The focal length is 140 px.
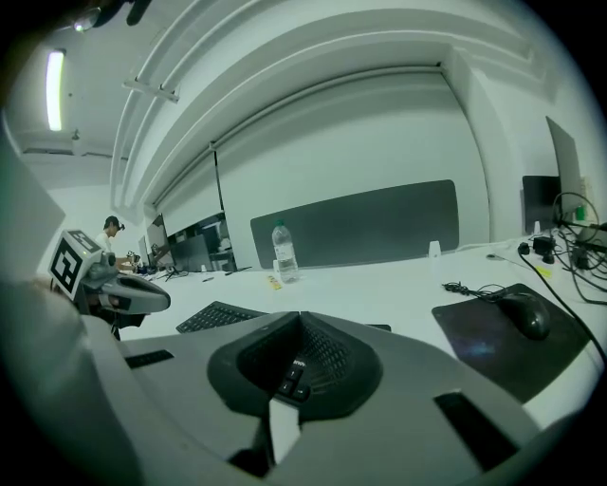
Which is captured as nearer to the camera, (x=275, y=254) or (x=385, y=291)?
(x=385, y=291)

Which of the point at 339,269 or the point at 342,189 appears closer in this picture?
the point at 339,269

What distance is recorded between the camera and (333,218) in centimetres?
49.1

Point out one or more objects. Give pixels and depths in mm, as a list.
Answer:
- keyboard (220,315): 297 mm

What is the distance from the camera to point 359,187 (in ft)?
2.266

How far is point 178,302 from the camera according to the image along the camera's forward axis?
17.08 inches

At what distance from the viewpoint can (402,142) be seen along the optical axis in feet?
1.842

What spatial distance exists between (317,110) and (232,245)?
111.6 centimetres

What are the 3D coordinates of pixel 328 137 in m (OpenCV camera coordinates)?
(0.137, -0.577, 0.691)

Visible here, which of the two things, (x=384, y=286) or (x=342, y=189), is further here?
(x=342, y=189)

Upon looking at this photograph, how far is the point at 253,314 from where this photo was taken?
0.286 meters

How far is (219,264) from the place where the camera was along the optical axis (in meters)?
1.195

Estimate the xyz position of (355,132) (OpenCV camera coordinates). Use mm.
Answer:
(274, -580, 636)

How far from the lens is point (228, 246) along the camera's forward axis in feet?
3.641

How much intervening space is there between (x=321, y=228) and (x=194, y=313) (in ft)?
1.664

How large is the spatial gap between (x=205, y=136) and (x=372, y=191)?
1296mm

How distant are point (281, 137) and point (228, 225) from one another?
0.761 meters

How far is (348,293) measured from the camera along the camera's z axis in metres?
0.341
